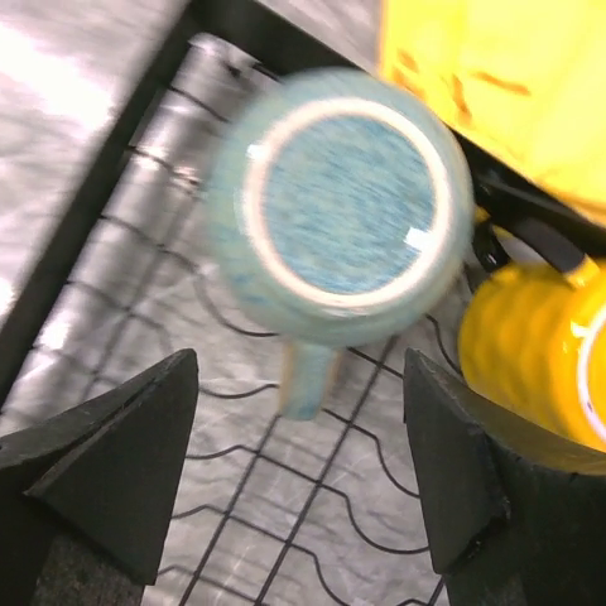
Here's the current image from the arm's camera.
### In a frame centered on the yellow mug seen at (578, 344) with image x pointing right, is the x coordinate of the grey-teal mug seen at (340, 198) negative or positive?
Negative.

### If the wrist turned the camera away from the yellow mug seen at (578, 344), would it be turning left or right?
Left.

